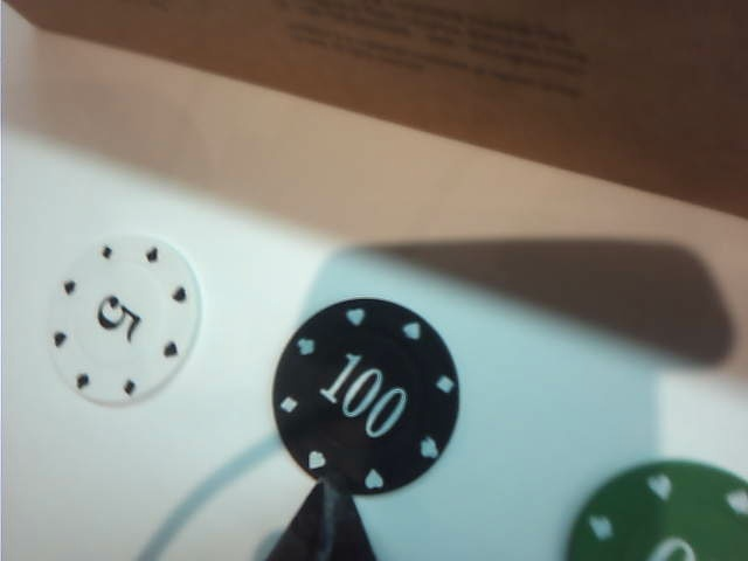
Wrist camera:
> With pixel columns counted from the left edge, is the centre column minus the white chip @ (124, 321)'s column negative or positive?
Positive.
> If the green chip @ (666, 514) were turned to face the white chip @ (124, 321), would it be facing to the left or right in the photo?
Left.
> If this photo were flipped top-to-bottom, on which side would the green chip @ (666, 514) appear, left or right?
Right.
